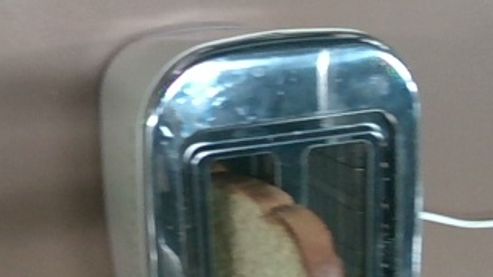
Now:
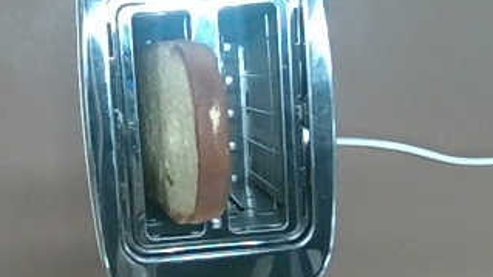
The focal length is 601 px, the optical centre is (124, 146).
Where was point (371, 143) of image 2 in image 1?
hidden
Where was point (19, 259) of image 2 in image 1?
out of view
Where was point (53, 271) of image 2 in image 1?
out of view
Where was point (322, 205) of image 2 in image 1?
out of view
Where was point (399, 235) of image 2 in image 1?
out of view
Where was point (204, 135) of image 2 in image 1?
out of view
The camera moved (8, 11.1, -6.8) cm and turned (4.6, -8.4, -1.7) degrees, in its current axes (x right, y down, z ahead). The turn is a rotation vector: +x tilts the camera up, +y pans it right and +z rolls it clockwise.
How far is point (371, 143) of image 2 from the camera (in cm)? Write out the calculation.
Match in image 1: hidden, so can't triangulate
Estimated depth ~ 55.0 cm
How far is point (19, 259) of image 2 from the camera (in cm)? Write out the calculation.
Match in image 1: out of view, so can't triangulate
Estimated depth ~ 56.2 cm
